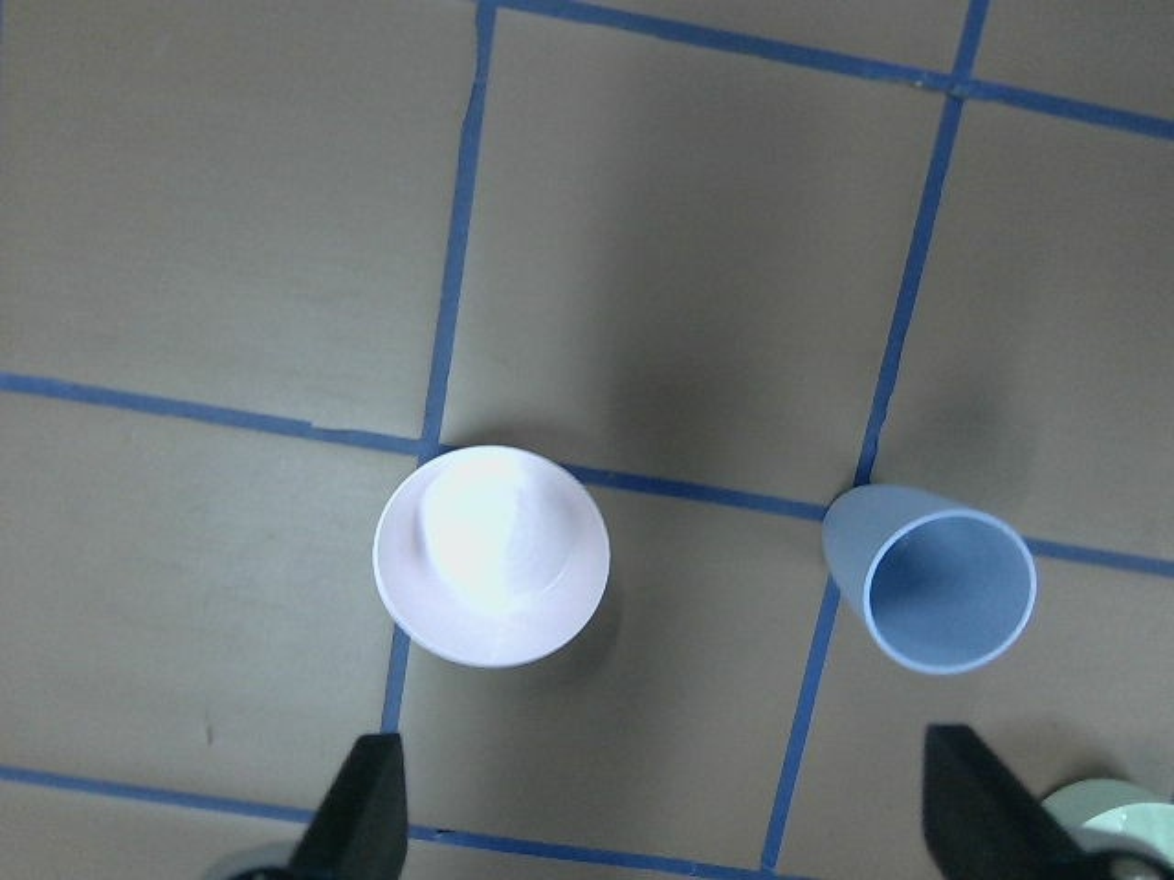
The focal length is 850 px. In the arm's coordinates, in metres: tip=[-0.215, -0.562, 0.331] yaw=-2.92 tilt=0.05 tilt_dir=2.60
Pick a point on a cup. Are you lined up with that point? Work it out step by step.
Cup: at (936, 572)
Where the gripper would land: (598, 465)
Offset right in the image ≈ 0.175 m
Offset up in the image ≈ -0.056 m
Image right, in the arm's axes = (cos(yaw), sin(yaw)) = (cos(-2.92), sin(-2.92)) = (-0.976, -0.220)
Image up, in the arm's axes = (-sin(yaw), cos(yaw)) = (0.220, -0.976)
Move = offset right * image right + offset up * image up = 0.175 * (-0.976, -0.220) + (-0.056) * (0.220, -0.976) = (-0.183, 0.016) m
New position = tip + move = (-0.215, -0.562) + (-0.183, 0.016) = (-0.398, -0.546) m
Distance to move = sqrt((-0.183)^2 + 0.016^2) = 0.184 m
Lined up (within 0.02 m)? 0.184 >= 0.02, so no
